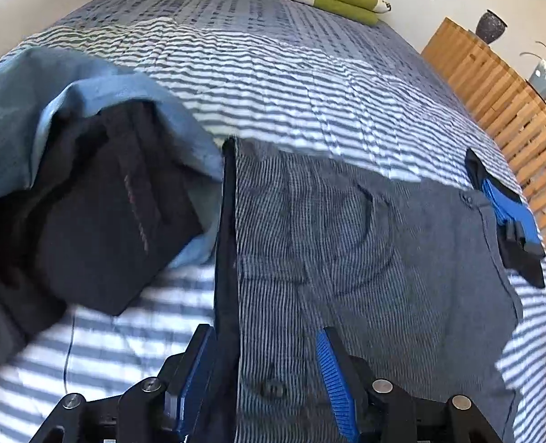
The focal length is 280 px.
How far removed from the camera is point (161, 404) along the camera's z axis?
6.3 centimetres

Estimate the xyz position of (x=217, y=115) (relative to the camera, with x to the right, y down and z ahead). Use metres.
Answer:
(-0.067, -0.133, 0.322)

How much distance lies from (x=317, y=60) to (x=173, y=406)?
1.914 ft

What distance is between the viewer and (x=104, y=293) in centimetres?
15.0

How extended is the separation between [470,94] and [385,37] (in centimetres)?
45.6

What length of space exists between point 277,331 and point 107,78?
218mm

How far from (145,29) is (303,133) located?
0.416 metres

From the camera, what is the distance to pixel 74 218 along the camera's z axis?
0.462ft

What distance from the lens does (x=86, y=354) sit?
0.154 meters

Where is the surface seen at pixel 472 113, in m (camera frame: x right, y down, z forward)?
(0.773, -0.451, 0.822)

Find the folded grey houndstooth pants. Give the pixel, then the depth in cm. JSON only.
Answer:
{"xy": [356, 244], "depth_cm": 25.2}

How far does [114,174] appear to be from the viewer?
0.152 metres

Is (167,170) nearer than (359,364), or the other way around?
(359,364)

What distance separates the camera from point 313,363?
0.608 feet

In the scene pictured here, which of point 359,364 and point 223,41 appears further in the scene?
point 223,41

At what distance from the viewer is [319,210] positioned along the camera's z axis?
0.243 metres

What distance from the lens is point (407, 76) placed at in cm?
70.5
